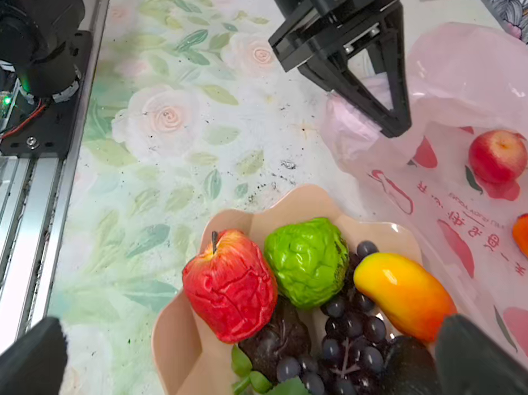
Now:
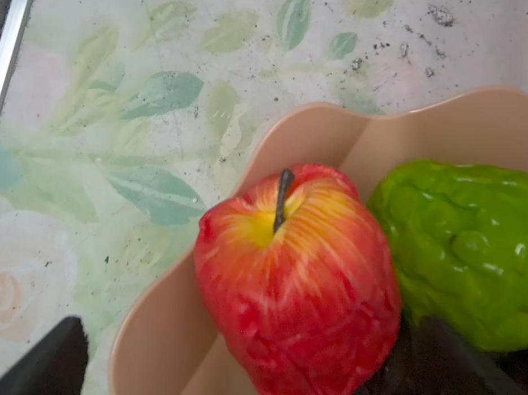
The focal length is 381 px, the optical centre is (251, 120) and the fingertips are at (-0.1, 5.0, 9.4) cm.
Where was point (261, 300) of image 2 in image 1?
[211, 272]
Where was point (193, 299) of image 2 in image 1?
[186, 318]
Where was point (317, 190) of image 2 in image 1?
[226, 234]
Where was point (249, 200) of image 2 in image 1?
[202, 248]
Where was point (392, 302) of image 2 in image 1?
[264, 268]
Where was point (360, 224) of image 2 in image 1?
[244, 240]
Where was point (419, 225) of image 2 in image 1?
[278, 247]
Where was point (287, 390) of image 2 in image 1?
[231, 320]
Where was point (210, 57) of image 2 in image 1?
[171, 213]
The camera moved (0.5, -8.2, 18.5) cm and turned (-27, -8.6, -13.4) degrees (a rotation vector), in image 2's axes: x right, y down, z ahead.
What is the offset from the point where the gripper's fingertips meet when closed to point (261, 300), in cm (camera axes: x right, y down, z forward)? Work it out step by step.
Same point in image 1: (211, 272)
Lens distortion: small
Corrected for the turn = (211, 272) rotated by (27, 8.6, 13.4) degrees = (258, 80)
Disparity in y = 80 − 300 = -220 px
Pixels from centre = 80 − 120 = -40 px
Depth = (focal length × move down − pixels from centre × move ahead) ÷ disparity = (381 × (-8.2) − (-40) × 18.5) ÷ (-220) = (-3124.2 − (-740)) ÷ (-220) = -2384.2 ÷ (-220) = 10.8 cm
Right of the camera ≈ 0.3 cm
Down from the camera ≈ 4.8 cm
From the fingertips = (right, down, depth) − fingertips = (0.3, 4.8, 10.8) − (-0.1, 5.0, 9.4) = (0.4, -0.2, 1.4) cm
Would closing now pinch that exact spot? maybe
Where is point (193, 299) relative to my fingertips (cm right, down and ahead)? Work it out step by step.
Same point in image 1: (186, 318)
Lens distortion: small
Corrected for the turn = (186, 318) rotated by (27, 8.6, 13.4) degrees = (229, 112)
Disparity in y = 112 − 299 = -187 px
Pixels from centre = 112 − 120 = -8 px
Depth = (focal length × move down − pixels from centre × move ahead) ÷ disparity = (381 × (-8.2) − (-8) × 18.5) ÷ (-187) = (-3124.2 − (-148)) ÷ (-187) = -2976.2 ÷ (-187) = 15.9 cm
Right of the camera ≈ -2.4 cm
Down from the camera ≈ 7.0 cm
From the fingertips = (right, down, depth) − fingertips = (-2.4, 7.0, 15.9) − (-0.1, 5.0, 9.4) = (-2.3, 2.0, 6.5) cm
Would closing now pinch that exact spot? no
